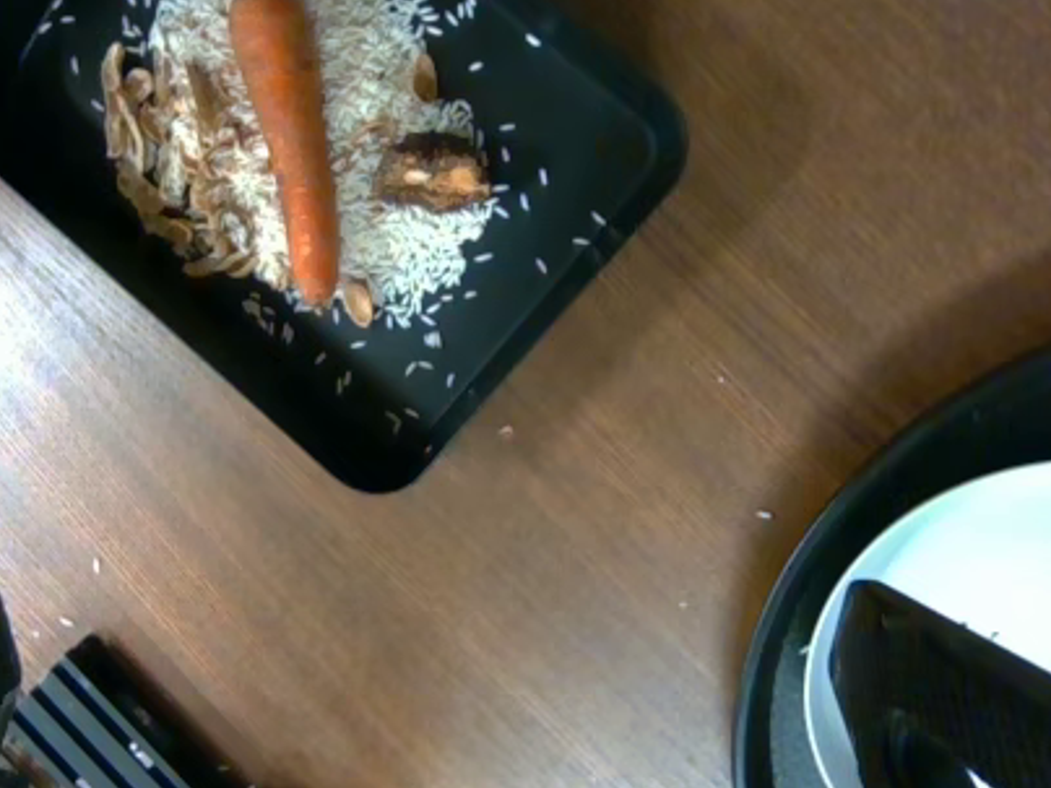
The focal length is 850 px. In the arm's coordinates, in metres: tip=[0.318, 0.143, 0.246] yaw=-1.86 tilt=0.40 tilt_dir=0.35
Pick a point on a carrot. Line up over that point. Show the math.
Carrot: at (269, 29)
Where the gripper would land: (585, 332)
Error right in the image ≈ -0.119 m
Error up in the image ≈ 0.116 m
Image right, in the arm's axes = (cos(yaw), sin(yaw)) = (cos(-1.86), sin(-1.86)) = (-0.285, -0.958)
Image up, in the arm's axes = (-sin(yaw), cos(yaw)) = (0.958, -0.285)
Move = error right × image right + error up × image up = -0.119 × (-0.285, -0.958) + 0.116 × (0.958, -0.285) = (0.145, 0.081) m
Target = tip + move = (0.318, 0.143) + (0.145, 0.081) = (0.463, 0.224) m
Length of the move = √(0.145² + 0.081²) = 0.166 m
Lined up already (within 0.02 m)? 0.166 ≥ 0.02, so no
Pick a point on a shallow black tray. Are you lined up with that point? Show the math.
Shallow black tray: at (40, 9)
Where the gripper would land: (585, 332)
Error right in the image ≈ -0.240 m
Error up in the image ≈ 0.136 m
Image right, in the arm's axes = (cos(yaw), sin(yaw)) = (cos(-1.86), sin(-1.86)) = (-0.285, -0.958)
Image up, in the arm's axes = (-sin(yaw), cos(yaw)) = (0.958, -0.285)
Move = error right × image right + error up × image up = -0.240 × (-0.285, -0.958) + 0.136 × (0.958, -0.285) = (0.199, 0.191) m
Target = tip + move = (0.318, 0.143) + (0.199, 0.191) = (0.517, 0.334) m
Length of the move = √(0.199² + 0.191²) = 0.276 m
Lined up (within 0.02 m)? 0.276 ≥ 0.02, so no
